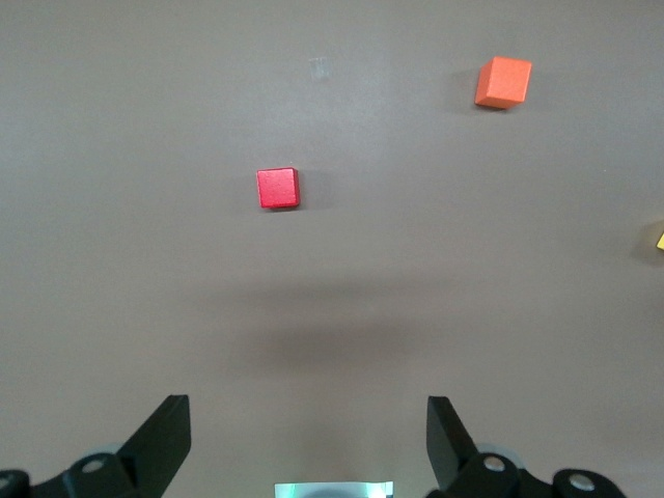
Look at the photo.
Is the spot at pixel (344, 97) less than 23cm away from where the picture was taken?
No
depth of the spot at pixel (358, 450)
Tell me briefly.
The camera sees the spot at pixel (358, 450) at a depth of 64.1cm.
camera to the spot at pixel (60, 38) distance pls
Tell me briefly.
The camera sees the spot at pixel (60, 38) at a depth of 53.5cm.
Tell me how far into the scene the spot at pixel (143, 461) sits, measured from the camera. Tell me briefly.
The spot at pixel (143, 461) lies at roughly 11.5cm from the camera.
quick q: the spot at pixel (101, 293) under 30cm from the cam?
No
